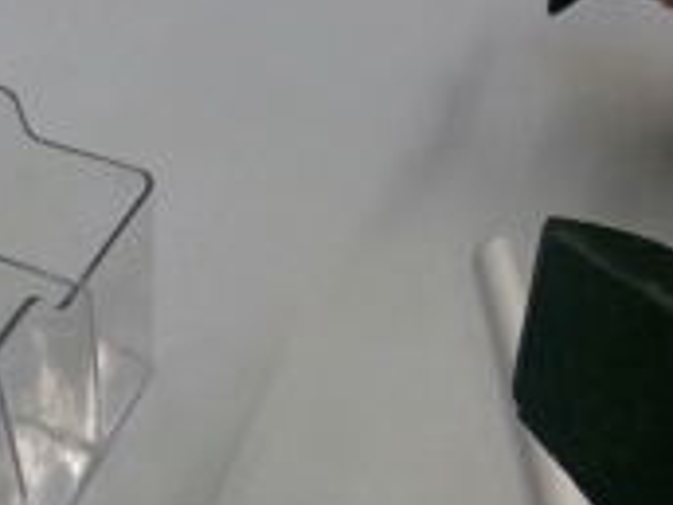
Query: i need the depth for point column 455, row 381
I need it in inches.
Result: Its depth is about 12.4 in.
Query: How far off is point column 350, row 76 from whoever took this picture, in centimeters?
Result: Around 44.3 cm.
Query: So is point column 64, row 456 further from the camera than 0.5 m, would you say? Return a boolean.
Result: False
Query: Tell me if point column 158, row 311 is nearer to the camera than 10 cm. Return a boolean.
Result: False
